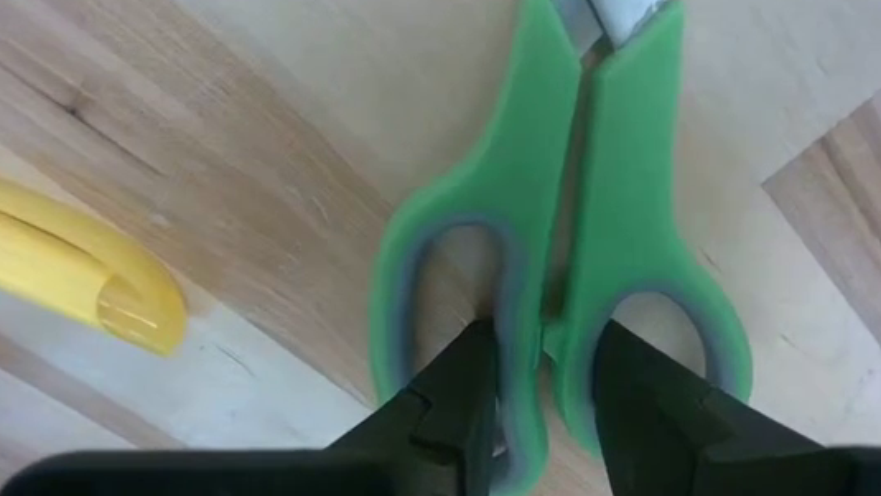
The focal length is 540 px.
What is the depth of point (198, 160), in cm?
8.9
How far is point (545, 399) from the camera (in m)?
0.112
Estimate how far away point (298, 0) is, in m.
0.080
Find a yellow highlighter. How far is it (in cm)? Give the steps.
Position in the image: (37, 248)
Opposite edges: (47, 307), (86, 215)
Size in the image = sqrt((86 - 47)^2 + (307 - 215)^2) = 100 px
Real size ≈ 1.6 cm
Distance = focal length * real size / size in the image = 540 * 1.6 / 100 = 8.6 cm
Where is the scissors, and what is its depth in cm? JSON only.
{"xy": [498, 190], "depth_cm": 8.7}
